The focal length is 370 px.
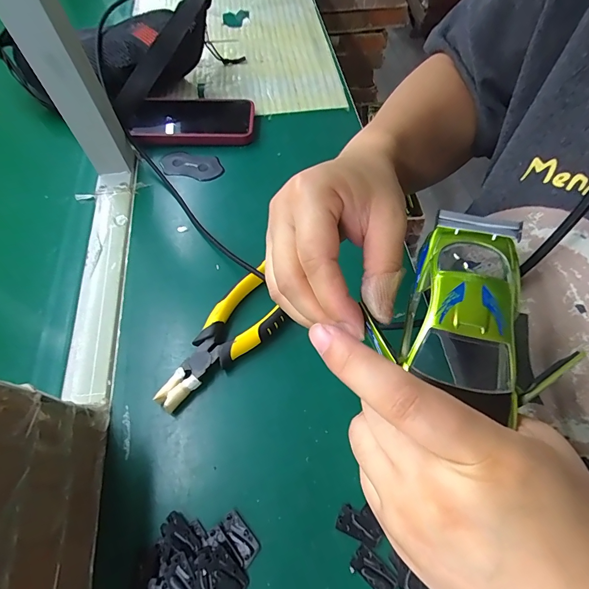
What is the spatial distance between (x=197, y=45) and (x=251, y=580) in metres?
0.61

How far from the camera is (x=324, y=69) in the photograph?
565mm

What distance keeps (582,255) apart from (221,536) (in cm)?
29.0

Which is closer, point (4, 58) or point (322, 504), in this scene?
point (322, 504)

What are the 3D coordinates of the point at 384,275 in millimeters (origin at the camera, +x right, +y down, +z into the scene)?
(45, -9, 187)

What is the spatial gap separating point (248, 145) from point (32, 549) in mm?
442

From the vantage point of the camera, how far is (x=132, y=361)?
335 mm

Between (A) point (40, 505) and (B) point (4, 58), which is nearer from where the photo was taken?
(A) point (40, 505)

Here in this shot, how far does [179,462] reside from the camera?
0.957 ft

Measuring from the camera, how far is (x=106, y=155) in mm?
432

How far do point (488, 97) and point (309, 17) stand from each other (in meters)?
0.52

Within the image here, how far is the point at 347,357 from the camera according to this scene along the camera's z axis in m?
0.13

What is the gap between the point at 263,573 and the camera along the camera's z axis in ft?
0.84

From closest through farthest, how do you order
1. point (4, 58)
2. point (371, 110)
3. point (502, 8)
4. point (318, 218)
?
point (318, 218)
point (502, 8)
point (4, 58)
point (371, 110)

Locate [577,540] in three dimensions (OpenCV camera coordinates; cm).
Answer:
(9.1, 7.9, 11.8)

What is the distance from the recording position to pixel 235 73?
569 mm

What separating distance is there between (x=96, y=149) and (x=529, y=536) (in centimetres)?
49.6

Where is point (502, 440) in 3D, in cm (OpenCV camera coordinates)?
(6.9, 4.8, 12.2)

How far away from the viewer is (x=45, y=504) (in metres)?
0.22

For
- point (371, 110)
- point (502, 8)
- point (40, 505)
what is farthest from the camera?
point (371, 110)

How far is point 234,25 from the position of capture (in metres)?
0.64

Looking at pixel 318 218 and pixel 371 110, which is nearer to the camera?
pixel 318 218

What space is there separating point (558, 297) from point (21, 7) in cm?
43.7
